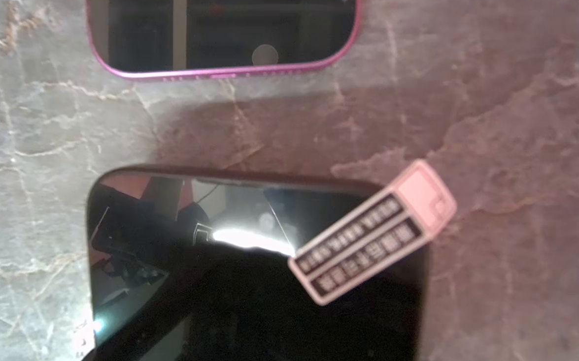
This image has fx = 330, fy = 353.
The range from the camera to pixel column 156, row 21 is 8.2 cm.
From the viewpoint of this photo, pixel column 267, row 84 is 9.3 cm away.
In this image, the depth of pixel column 427, row 68 is roughly 9.8 cm.
The range from the camera to pixel column 107, row 165 is 9.0 cm.
The estimated depth of pixel column 7, row 300 from the camera is 8.9 cm.
In camera coordinates, pixel column 356, row 41 has a depth of 9.5 cm.
Looking through the camera, pixel column 137, row 37 is about 8.2 cm away.
